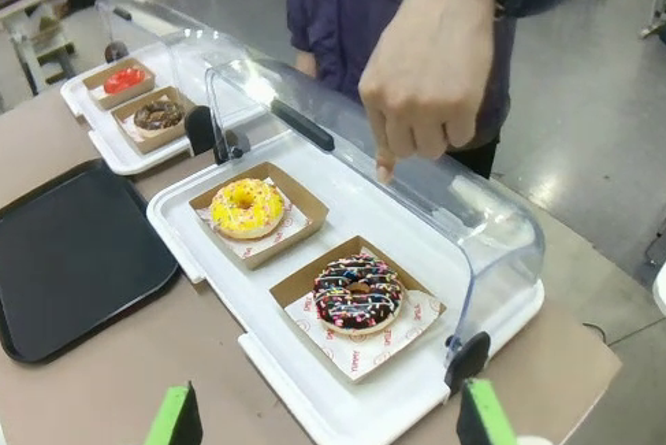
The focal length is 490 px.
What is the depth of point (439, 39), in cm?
29.4
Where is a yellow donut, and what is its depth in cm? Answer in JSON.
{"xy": [249, 206], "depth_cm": 64.1}
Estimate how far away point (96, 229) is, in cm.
67.1
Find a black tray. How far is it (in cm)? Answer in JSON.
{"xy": [73, 256], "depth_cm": 63.7}
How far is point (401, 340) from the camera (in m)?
0.492
